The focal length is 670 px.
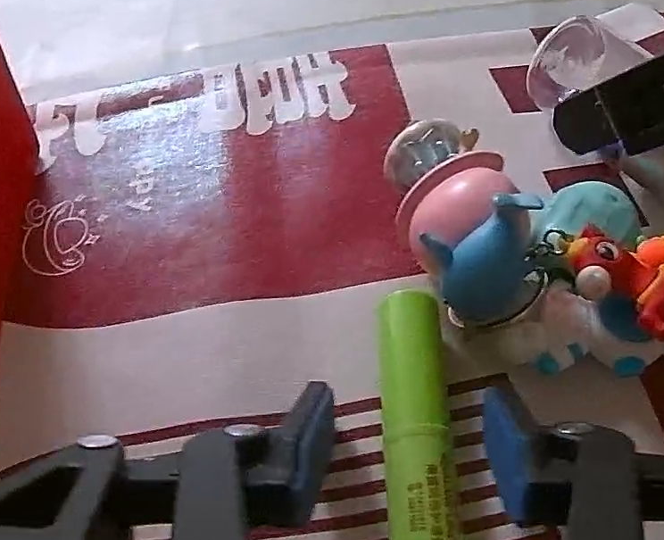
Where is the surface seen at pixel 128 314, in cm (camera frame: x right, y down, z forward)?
(-6.3, 1.4, 20.0)

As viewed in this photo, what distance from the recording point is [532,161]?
228 mm

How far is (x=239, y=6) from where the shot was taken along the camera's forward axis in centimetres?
32.2

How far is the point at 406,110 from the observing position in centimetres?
25.2

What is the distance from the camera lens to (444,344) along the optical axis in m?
0.183

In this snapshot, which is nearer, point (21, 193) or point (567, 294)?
point (567, 294)

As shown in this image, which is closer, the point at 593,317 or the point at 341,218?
the point at 593,317

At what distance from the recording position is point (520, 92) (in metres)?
0.254

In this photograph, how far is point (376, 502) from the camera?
15.6cm

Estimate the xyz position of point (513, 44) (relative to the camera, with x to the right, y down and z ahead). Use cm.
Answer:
(8.0, -10.1, 27.9)

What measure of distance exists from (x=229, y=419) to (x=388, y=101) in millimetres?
143

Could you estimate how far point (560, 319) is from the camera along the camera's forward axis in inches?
6.56

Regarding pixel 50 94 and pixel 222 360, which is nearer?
pixel 222 360

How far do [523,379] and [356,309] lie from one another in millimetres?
52

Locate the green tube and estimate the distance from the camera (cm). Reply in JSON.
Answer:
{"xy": [418, 448], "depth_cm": 15.0}

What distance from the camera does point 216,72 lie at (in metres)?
0.280

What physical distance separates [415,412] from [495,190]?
61mm

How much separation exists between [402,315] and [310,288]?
0.127ft
